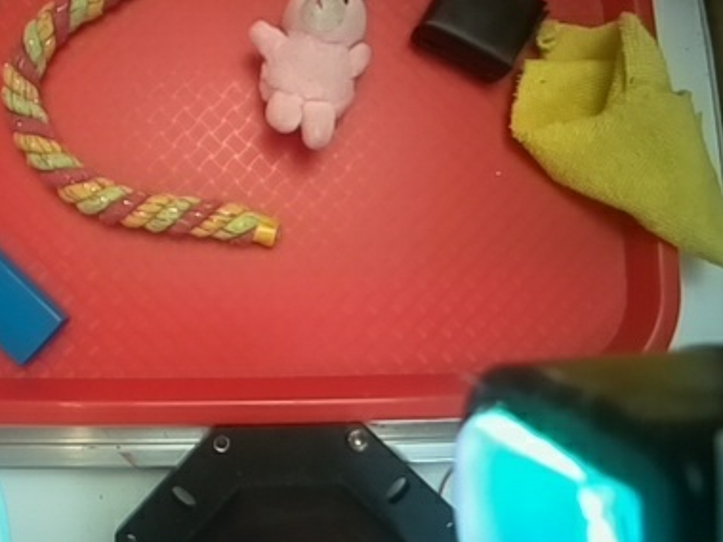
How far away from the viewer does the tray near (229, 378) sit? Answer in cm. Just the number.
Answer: 28.2
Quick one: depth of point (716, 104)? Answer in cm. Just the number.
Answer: 33.5
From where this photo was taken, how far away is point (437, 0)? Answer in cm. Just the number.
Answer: 29.1
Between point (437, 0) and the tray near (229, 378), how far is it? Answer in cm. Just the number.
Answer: 19.7
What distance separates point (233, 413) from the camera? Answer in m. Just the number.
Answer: 0.268
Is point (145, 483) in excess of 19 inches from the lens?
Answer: no
